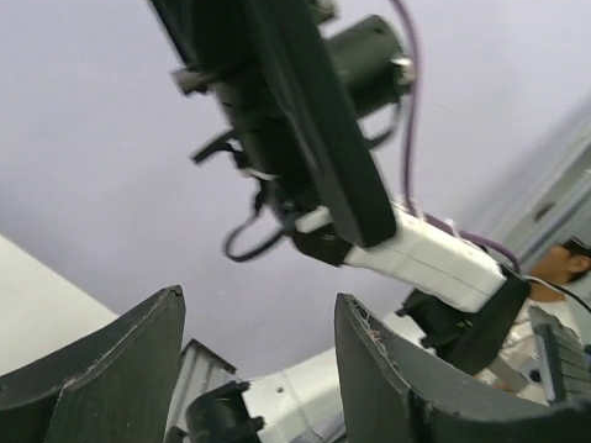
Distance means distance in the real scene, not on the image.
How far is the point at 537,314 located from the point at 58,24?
2.499 ft

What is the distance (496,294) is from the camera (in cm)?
46.0

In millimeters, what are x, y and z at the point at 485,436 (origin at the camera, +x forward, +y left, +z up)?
(44, -17, -20)

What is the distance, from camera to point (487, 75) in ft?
2.485

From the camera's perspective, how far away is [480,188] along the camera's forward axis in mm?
801

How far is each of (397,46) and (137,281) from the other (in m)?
0.598

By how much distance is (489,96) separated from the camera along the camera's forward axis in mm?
766

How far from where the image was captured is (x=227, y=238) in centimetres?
76.3

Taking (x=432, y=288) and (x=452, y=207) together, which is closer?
(x=432, y=288)

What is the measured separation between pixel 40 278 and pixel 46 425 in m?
0.685

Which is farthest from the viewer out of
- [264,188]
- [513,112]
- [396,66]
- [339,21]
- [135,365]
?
[513,112]

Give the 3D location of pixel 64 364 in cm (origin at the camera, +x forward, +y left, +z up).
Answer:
(8.4, 4.2, -2.6)

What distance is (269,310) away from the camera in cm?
80.2

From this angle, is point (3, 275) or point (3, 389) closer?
point (3, 389)

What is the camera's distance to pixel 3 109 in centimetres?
68.7

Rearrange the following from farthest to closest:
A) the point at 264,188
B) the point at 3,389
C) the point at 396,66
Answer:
the point at 264,188 > the point at 396,66 > the point at 3,389

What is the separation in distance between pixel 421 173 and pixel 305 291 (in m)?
0.266

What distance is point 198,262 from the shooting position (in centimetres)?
76.8

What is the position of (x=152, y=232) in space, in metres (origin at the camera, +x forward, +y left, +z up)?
(0.748, 0.224, -0.018)

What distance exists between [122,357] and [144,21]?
0.678 m

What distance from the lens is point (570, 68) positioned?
76.9cm

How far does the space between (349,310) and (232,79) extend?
0.440 feet

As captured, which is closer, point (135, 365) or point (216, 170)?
point (135, 365)
